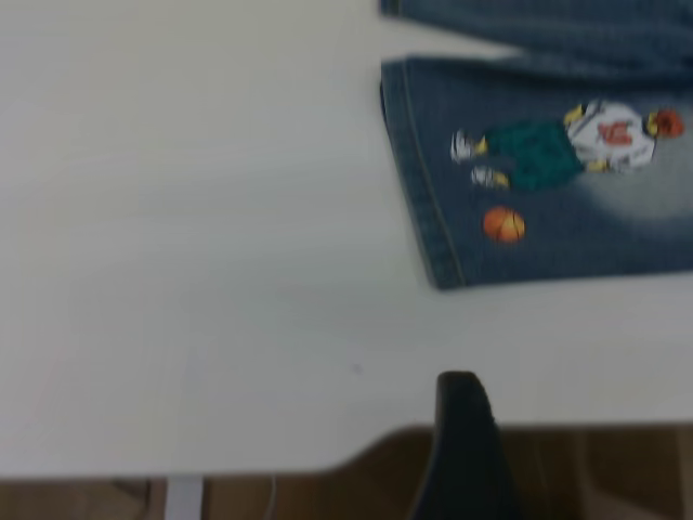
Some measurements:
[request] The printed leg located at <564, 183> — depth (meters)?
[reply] 0.412 meters.
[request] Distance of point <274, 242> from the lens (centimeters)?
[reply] Maybe 40.2 centimeters.
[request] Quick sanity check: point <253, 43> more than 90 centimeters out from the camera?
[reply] no
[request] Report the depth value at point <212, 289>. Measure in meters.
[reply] Looks like 0.387 meters.
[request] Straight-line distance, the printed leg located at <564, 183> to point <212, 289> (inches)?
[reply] About 8.8 inches, straight-line.
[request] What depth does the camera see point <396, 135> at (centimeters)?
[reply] 43.6 centimeters, roughly.
